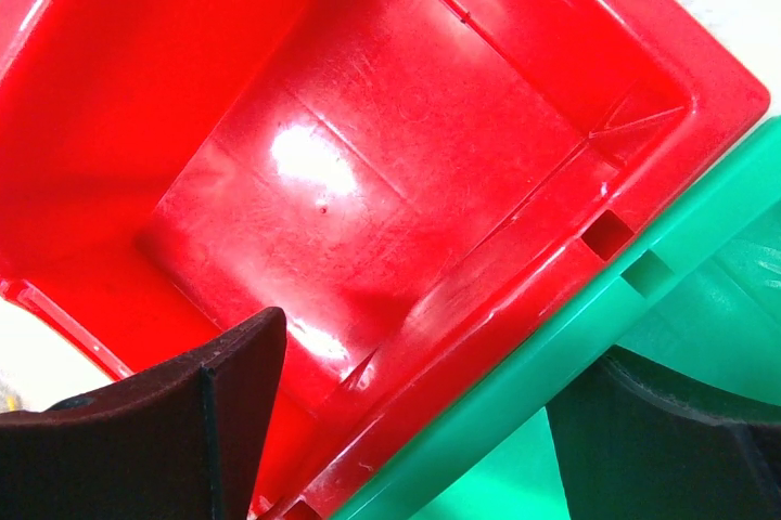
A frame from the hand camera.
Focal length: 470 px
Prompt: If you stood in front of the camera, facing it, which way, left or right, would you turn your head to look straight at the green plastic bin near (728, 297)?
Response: left

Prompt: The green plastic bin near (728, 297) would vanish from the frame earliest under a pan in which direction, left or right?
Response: left

